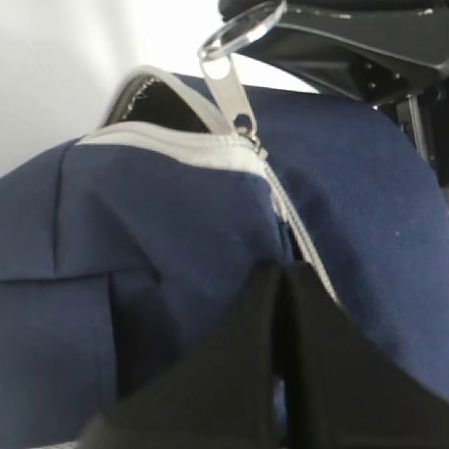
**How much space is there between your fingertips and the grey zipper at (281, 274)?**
0.020 m

